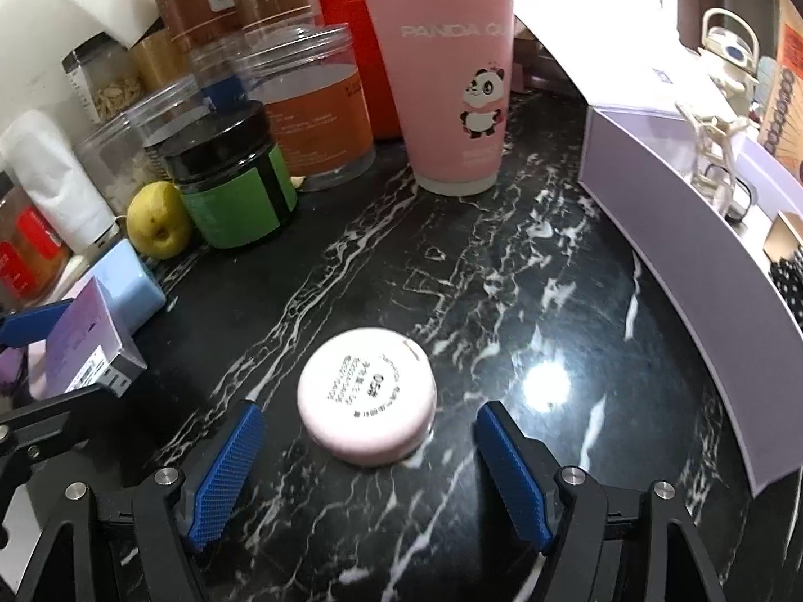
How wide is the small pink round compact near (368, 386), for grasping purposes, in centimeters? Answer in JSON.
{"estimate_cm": 4.8}
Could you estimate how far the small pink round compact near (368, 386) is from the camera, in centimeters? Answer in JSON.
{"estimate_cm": 11.5}
